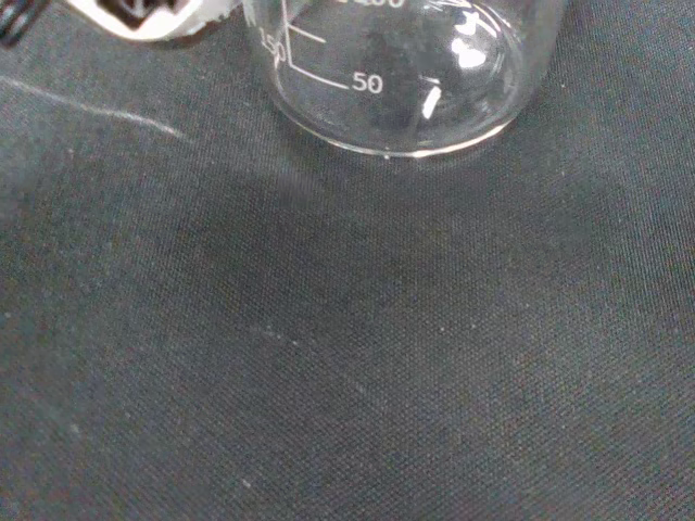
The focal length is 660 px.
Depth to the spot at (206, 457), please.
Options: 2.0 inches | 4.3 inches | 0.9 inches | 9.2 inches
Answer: 4.3 inches
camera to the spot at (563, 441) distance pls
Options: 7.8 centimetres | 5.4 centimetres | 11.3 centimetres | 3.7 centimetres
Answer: 11.3 centimetres
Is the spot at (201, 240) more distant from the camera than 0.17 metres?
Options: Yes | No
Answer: No
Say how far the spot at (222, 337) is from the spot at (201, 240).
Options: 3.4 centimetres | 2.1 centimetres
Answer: 2.1 centimetres
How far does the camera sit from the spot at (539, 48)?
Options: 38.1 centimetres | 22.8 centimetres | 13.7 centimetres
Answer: 13.7 centimetres
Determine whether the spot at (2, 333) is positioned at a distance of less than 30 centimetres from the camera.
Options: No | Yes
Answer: Yes
